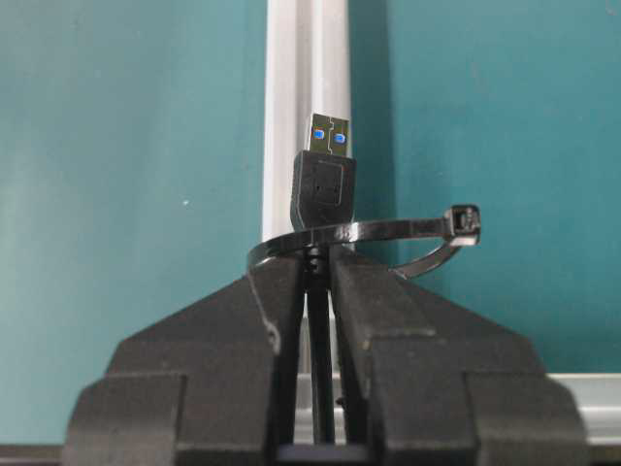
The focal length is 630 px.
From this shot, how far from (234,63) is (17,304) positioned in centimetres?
12.2

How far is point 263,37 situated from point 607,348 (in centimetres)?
17.7

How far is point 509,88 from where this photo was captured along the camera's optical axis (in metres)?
0.26

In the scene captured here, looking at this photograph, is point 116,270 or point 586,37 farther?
point 586,37

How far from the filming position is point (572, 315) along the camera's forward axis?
0.23 metres

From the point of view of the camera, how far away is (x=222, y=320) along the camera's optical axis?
91mm

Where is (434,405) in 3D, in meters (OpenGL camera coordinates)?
(0.014, -0.018, -0.070)

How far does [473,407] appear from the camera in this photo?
0.07 meters

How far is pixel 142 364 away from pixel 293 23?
0.630ft

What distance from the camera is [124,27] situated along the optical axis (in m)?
0.26

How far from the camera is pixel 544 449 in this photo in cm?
6.5

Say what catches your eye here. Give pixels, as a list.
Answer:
- wire [320, 369]

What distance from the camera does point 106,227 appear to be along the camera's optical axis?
0.23 meters

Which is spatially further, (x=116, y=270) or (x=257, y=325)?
(x=116, y=270)

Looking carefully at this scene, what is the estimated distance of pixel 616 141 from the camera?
0.25 meters

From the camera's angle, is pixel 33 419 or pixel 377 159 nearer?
pixel 33 419

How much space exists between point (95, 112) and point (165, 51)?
0.04 m

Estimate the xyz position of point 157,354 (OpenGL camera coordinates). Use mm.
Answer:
(-18, -14, -77)
